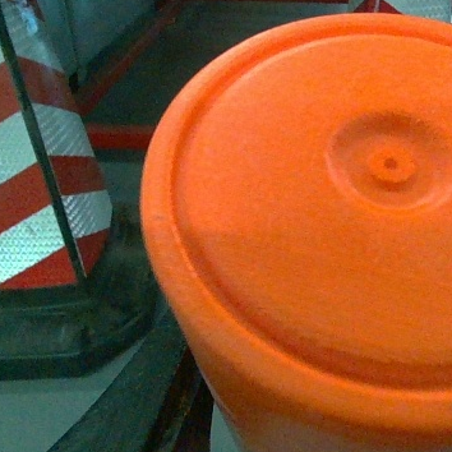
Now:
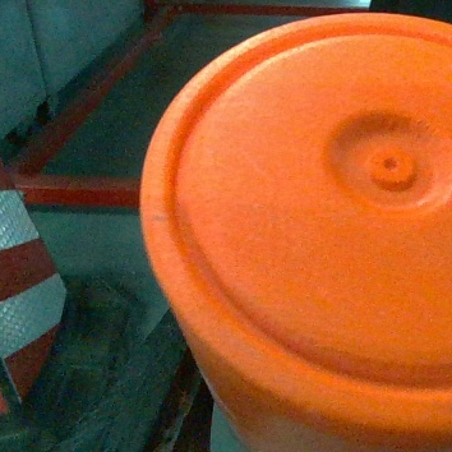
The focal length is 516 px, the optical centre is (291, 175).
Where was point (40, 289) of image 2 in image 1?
[97, 195]
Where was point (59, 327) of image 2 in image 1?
[109, 231]
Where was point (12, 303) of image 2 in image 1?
[80, 198]
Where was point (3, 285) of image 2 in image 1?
[74, 183]
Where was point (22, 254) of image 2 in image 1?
[86, 164]
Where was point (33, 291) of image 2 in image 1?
[93, 195]
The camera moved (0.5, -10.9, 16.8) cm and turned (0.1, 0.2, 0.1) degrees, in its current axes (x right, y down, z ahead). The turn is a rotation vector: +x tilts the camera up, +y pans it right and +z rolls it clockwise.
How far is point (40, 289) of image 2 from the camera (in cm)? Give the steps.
In image 1: (97, 195)
Lens distortion: small
Without the rotation = (97, 195) rotated by (-0.1, -0.2, -0.1) degrees = (95, 196)
Shift in y = 196 - 289 = -93 px
Pixels from centre = 196 - 175 = 21 px
Depth = (focal length * move down - pixels from centre * move ahead) / shift = (516 * (-10.9) - 21 * 16.8) / (-93) = (-5624.4 - 352.8) / (-93) = -5977.2 / (-93) = 64.3 cm
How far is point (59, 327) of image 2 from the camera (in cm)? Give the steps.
In image 1: (109, 231)
Lens distortion: small
Without the rotation = (109, 231) rotated by (-0.1, -0.2, -0.1) degrees = (107, 232)
Shift in y = 232 - 327 = -95 px
Pixels from centre = 232 - 175 = 57 px
Depth = (focal length * move down - pixels from centre * move ahead) / shift = (516 * (-10.9) - 57 * 16.8) / (-95) = (-5624.4 - 957.6) / (-95) = -6582 / (-95) = 69.3 cm
